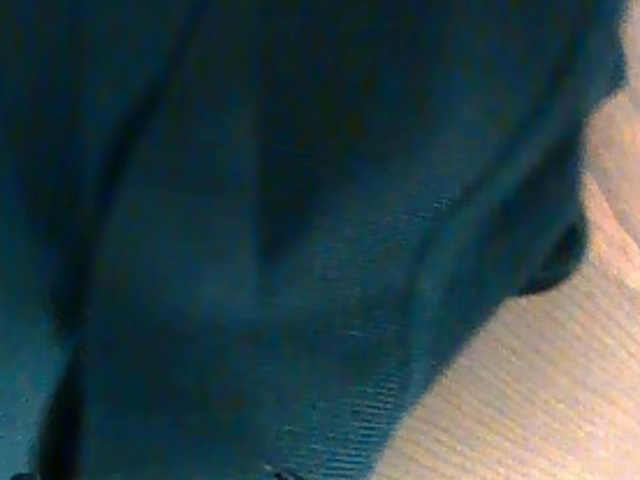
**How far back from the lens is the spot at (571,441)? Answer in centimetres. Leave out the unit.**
38.0

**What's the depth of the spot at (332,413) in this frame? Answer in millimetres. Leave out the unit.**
162

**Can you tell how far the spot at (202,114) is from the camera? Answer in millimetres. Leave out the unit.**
150

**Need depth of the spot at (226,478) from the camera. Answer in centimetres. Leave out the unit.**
15.2

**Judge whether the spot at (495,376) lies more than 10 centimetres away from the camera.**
Yes

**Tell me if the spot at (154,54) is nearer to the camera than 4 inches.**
No

